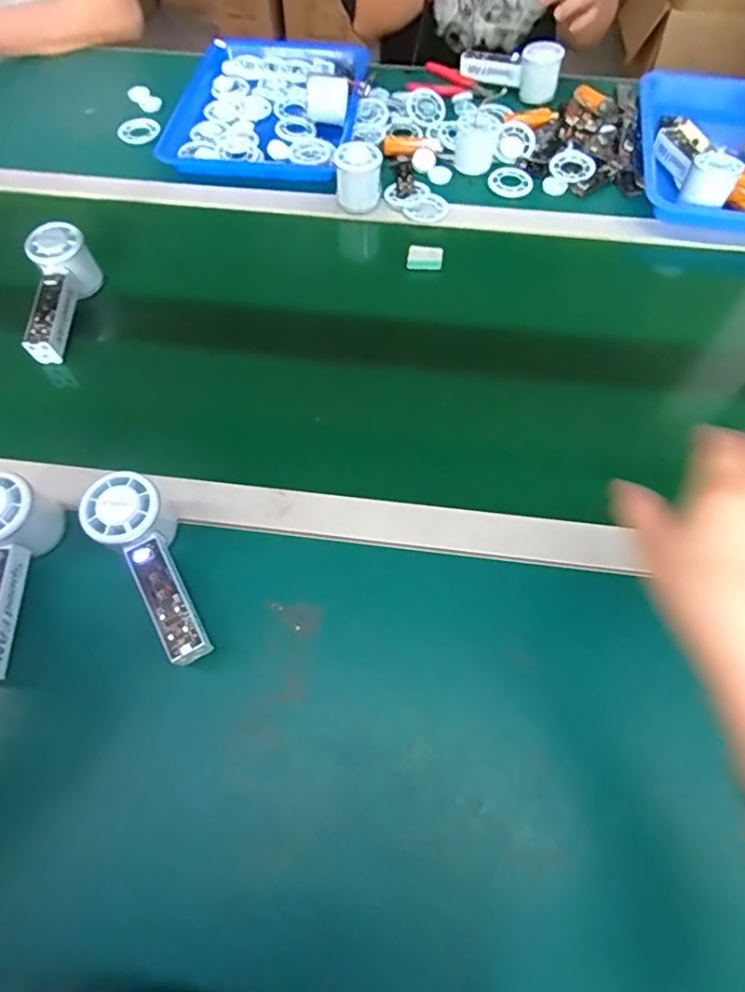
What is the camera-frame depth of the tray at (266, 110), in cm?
76.7
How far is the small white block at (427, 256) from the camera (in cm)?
61.8
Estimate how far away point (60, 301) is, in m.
0.540
